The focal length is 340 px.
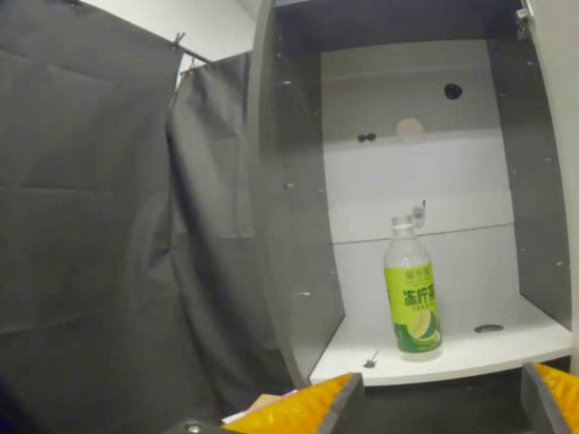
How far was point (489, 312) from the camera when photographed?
0.502m

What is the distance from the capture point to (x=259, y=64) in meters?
0.391

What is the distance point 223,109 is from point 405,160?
33.13 inches

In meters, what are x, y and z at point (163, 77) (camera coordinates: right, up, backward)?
(-0.579, 0.601, -1.233)

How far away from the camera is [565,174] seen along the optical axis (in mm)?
279

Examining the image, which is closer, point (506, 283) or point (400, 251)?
point (400, 251)

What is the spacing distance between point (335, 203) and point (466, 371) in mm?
437

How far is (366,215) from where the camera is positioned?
65.6 centimetres

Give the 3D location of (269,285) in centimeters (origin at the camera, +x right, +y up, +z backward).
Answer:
(-2.7, -9.0, -39.1)

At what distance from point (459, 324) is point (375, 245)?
24.0 cm

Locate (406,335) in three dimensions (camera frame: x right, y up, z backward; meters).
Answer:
(0.143, -0.184, -0.410)

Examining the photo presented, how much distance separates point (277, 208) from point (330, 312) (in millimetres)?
268

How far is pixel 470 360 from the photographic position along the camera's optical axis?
35.7cm

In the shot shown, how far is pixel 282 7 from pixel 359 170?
38.4 centimetres

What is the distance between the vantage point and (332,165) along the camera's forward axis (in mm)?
681

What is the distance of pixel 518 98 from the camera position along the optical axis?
42.5 cm

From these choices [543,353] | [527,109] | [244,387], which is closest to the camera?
[543,353]

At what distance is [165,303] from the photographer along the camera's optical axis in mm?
1051

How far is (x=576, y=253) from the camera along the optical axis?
0.276 meters

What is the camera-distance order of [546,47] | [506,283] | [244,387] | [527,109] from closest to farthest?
[546,47]
[527,109]
[506,283]
[244,387]

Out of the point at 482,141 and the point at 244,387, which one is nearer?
the point at 482,141

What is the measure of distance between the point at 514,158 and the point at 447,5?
33.9cm

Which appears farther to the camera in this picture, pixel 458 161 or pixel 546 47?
pixel 458 161
